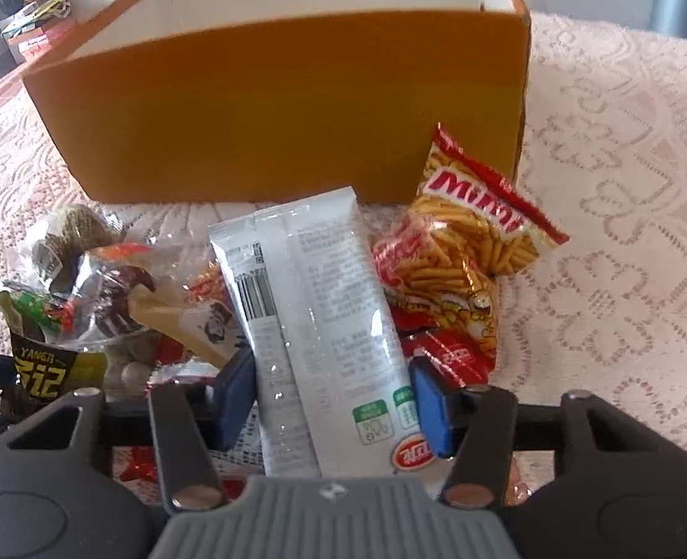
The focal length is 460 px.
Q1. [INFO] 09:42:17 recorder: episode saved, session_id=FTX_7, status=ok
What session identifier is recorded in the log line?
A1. The recorded session identifier is FTX_7.

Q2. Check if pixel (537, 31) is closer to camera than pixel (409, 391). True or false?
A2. False.

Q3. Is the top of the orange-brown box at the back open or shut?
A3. It is open.

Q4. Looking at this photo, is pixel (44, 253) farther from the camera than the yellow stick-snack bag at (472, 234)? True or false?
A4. True.

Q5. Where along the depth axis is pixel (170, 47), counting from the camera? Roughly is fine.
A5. About 19 cm.

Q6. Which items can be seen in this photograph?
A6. The photograph shows a gripper, a silvery-white packet, a bag of stick-shaped snacks, various other packages, an orange-brown box and a patterned cloth.

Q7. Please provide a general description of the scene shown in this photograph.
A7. A dark gripper with blue pads reaches towards a group of packaged items on a pale pink patterned cloth. A silvery-white packet is positioned between its fingers, with other colourful packages on either side. An orange-brown box stands behind them.

